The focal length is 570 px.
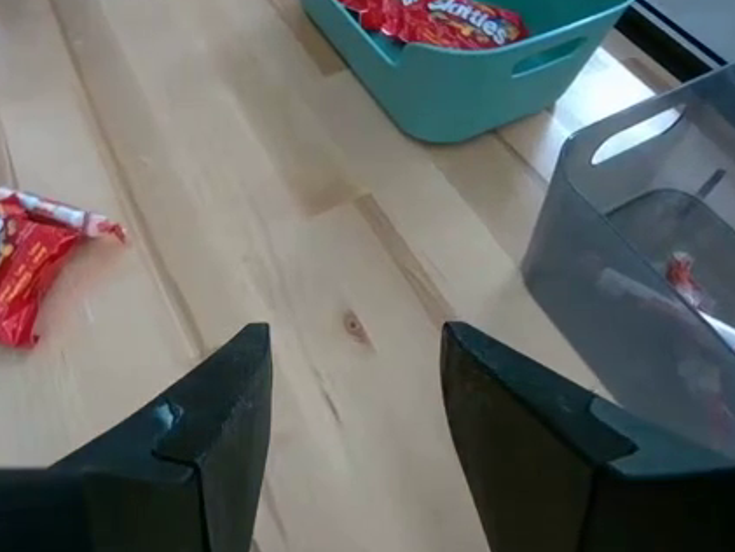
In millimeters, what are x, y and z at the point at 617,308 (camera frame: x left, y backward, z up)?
(-100, -241, -13)

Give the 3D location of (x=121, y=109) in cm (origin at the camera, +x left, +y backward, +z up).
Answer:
(15.3, -33.7, 10.3)

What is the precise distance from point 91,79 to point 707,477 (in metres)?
0.390

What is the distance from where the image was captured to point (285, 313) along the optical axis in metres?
0.277

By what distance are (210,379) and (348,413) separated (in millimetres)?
184

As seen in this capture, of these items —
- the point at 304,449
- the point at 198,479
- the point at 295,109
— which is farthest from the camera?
the point at 295,109

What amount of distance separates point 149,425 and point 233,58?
0.349 m

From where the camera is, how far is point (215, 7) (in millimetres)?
392

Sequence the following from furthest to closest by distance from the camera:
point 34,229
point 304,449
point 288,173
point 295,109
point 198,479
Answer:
point 295,109 → point 288,173 → point 34,229 → point 304,449 → point 198,479

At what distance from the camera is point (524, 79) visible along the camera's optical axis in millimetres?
301

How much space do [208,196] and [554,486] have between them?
27.1 cm

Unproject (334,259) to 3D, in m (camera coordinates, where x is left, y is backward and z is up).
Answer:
(0.018, -0.295, 0.009)

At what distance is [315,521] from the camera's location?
9.13 inches

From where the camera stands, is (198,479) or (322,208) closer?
(198,479)

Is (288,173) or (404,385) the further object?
(288,173)

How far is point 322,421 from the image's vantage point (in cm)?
25.3

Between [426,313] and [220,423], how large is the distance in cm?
22.3

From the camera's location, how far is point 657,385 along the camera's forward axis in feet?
0.792

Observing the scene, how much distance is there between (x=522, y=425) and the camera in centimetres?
7.9

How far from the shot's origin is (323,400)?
0.257 metres

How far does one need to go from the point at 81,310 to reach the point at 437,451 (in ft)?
0.592

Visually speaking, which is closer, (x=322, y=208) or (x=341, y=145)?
(x=322, y=208)

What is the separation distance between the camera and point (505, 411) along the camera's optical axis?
83 mm
